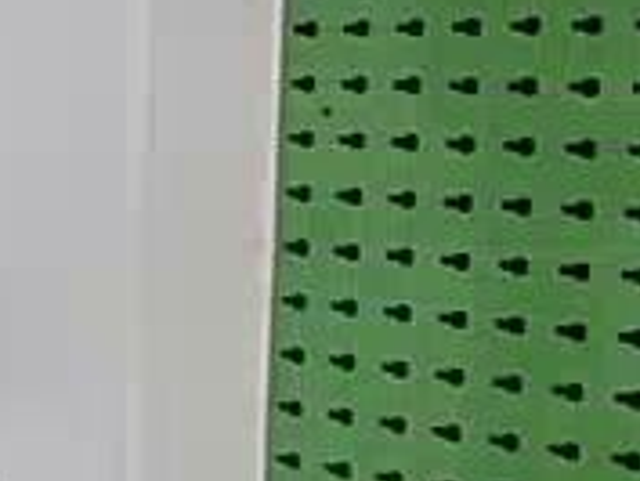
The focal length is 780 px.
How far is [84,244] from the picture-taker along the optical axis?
1.654ft

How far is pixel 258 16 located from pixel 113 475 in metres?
0.385

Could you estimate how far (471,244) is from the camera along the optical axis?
659mm

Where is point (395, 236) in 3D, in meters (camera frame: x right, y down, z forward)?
(0.067, -0.004, 0.684)

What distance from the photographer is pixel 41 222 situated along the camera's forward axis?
1.553ft

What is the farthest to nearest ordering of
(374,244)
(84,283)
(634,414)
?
1. (374,244)
2. (634,414)
3. (84,283)

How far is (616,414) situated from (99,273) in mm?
414

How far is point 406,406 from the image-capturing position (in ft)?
2.282

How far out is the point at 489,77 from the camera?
2.102 ft

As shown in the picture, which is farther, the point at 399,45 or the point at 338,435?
the point at 338,435

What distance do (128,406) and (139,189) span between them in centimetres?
15.2

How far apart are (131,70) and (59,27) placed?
0.068 metres

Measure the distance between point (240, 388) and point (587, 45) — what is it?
41.7cm

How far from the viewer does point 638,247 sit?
0.607 m

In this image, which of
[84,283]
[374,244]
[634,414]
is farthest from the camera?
[374,244]

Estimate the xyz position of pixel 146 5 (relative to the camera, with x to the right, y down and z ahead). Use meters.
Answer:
(-0.118, -0.162, 0.534)

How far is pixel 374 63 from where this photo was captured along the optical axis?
2.223 feet

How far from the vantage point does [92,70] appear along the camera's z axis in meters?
0.495

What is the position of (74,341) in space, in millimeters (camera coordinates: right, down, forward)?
(-153, 63, 508)

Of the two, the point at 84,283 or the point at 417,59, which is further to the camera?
the point at 417,59

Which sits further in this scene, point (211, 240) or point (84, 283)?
point (211, 240)

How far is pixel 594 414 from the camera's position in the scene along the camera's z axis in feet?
2.076

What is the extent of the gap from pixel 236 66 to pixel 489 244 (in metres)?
0.258
